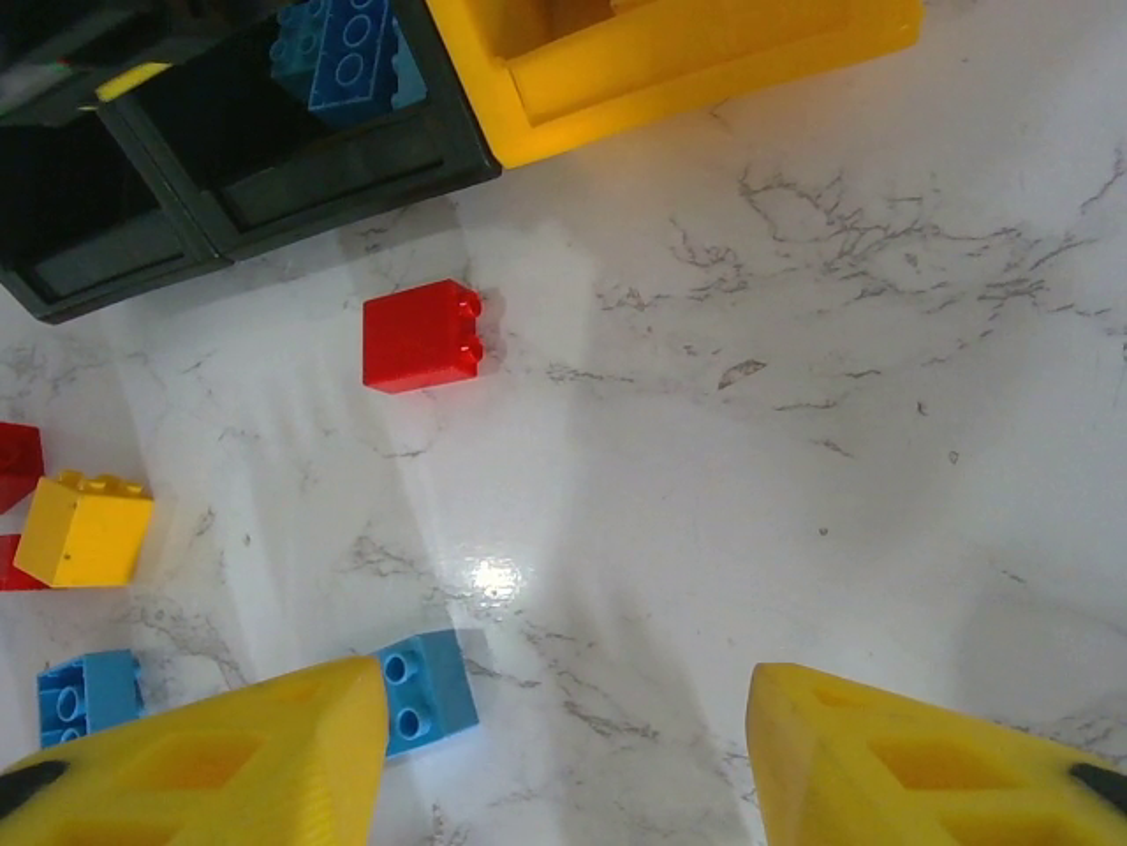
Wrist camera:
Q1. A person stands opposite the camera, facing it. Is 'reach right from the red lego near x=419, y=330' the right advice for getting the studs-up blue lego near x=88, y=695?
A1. yes

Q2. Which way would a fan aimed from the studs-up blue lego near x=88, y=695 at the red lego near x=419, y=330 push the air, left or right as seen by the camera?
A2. right

